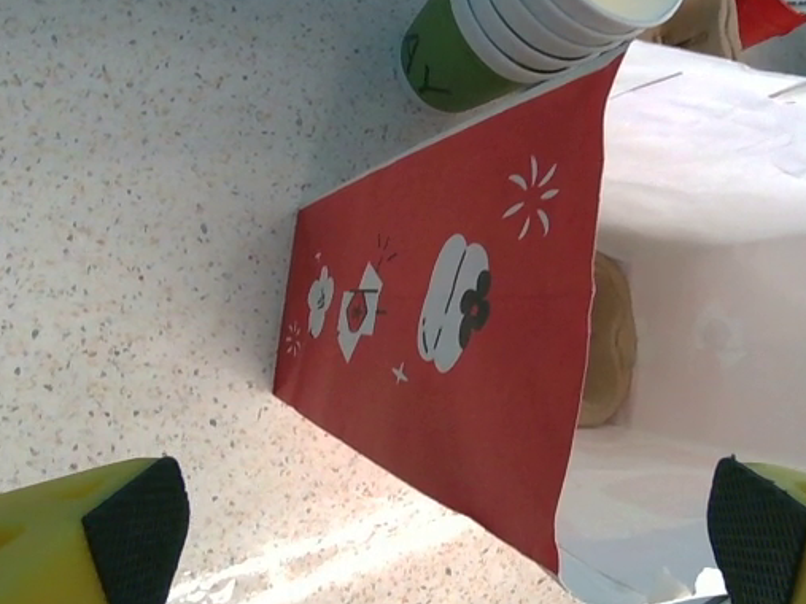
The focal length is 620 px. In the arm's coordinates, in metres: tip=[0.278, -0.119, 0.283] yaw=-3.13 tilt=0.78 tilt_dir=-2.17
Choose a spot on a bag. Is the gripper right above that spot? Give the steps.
Bag: at (773, 226)
Spot straight below the gripper: (198, 388)
Error right in the picture ≈ 0.236 m
Error up in the picture ≈ 0.082 m
Picture right, in the arm's axes = (cos(yaw), sin(yaw)) = (cos(-3.13), sin(-3.13)) = (-1.000, -0.012)
Picture up, in the arm's axes = (-sin(yaw), cos(yaw)) = (0.012, -1.000)
Move = error right × picture right + error up × picture up = 0.236 × (-1.000, -0.012) + 0.082 × (0.012, -1.000) = (-0.235, -0.085) m
Target = tip + move = (0.278, -0.119) + (-0.235, -0.085) = (0.043, -0.204) m
Length of the move = √((-0.235)² + (-0.085)²) = 0.250 m
Lined up (within 0.02 m)? 0.250 ≥ 0.02, so no
